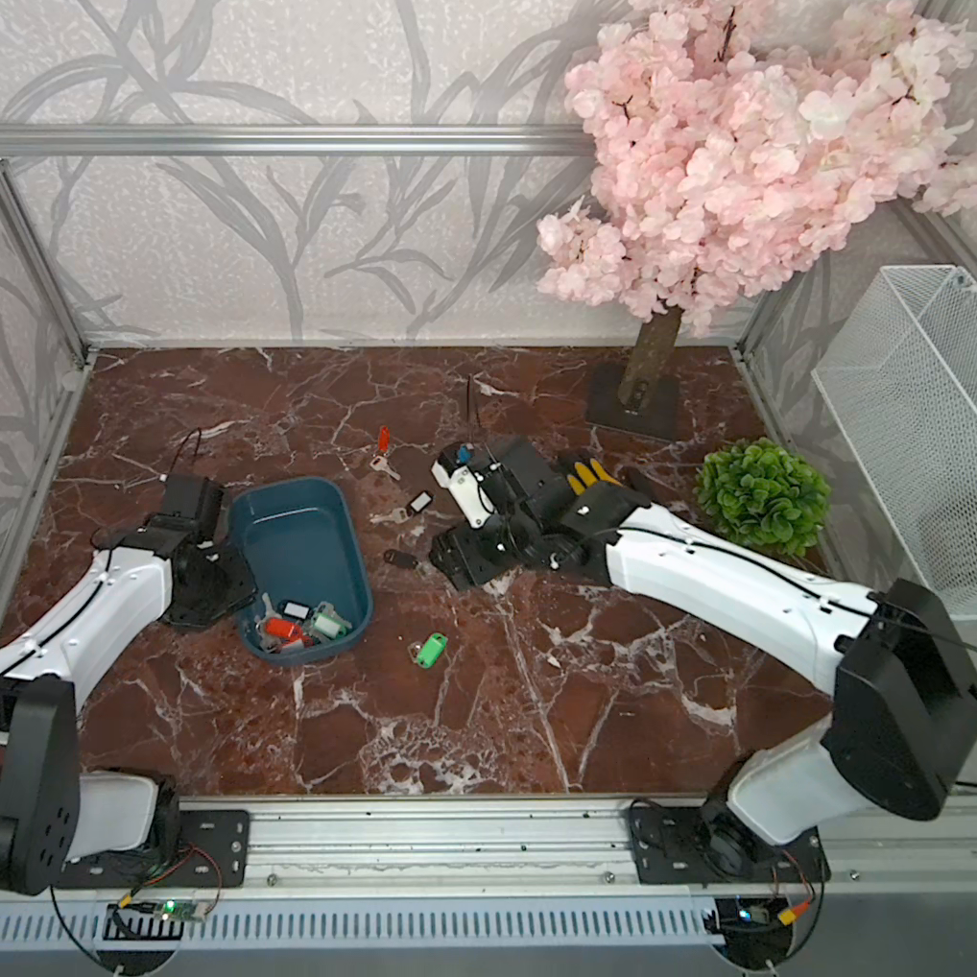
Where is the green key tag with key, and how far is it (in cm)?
(428, 655), 88.8 cm
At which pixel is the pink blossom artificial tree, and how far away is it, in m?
(734, 131), 0.629 m
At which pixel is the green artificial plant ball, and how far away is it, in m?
(765, 487), 0.877 m
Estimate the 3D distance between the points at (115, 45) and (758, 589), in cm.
92.1
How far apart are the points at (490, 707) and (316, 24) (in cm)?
86.0
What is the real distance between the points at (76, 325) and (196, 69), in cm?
51.2
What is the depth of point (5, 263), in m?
1.058
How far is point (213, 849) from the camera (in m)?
0.744
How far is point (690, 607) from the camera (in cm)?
54.4
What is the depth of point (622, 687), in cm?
86.2
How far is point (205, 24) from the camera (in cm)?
86.9
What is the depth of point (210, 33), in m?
0.875
